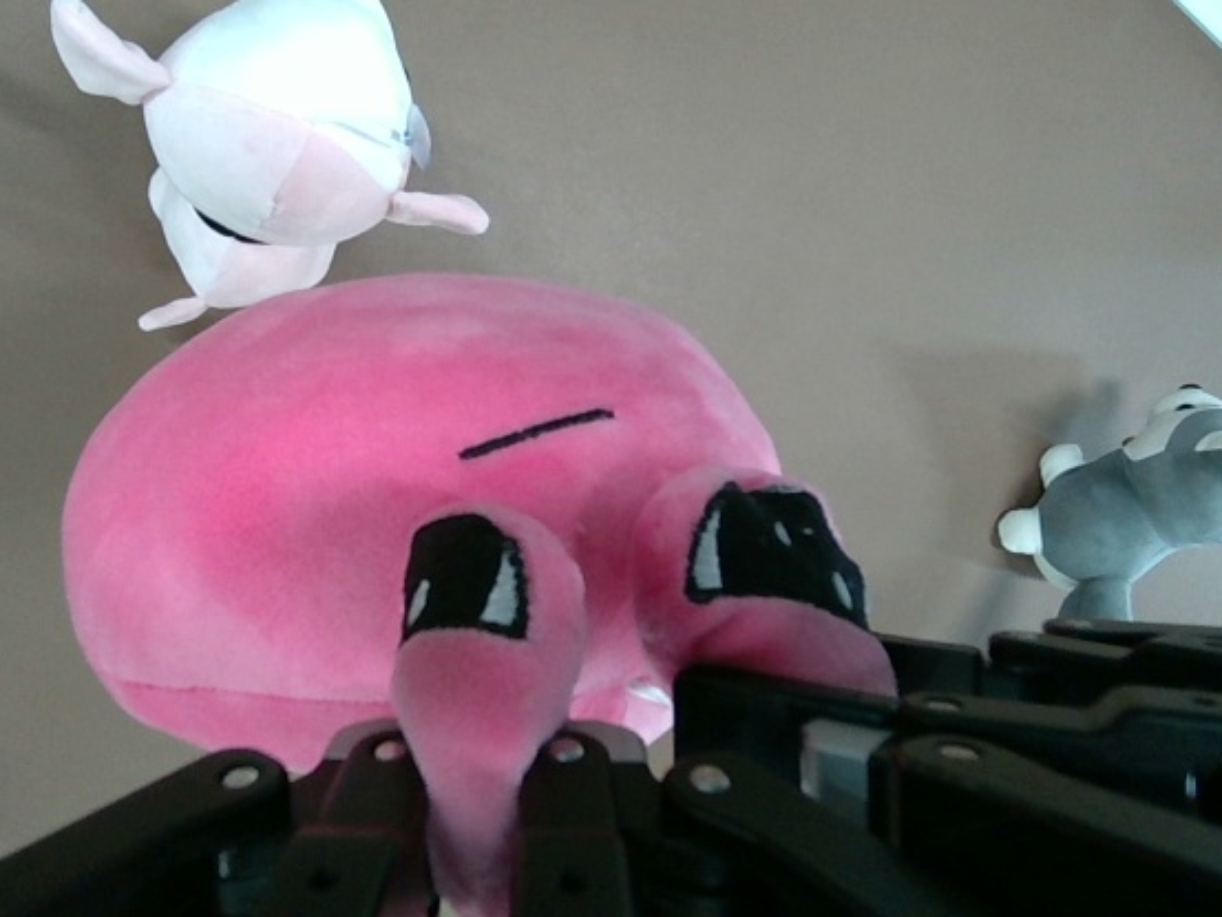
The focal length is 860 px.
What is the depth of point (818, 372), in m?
0.632
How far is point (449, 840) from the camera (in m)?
0.108
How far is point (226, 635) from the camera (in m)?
0.165
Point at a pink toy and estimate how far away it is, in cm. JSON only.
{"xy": [460, 507], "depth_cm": 15.7}
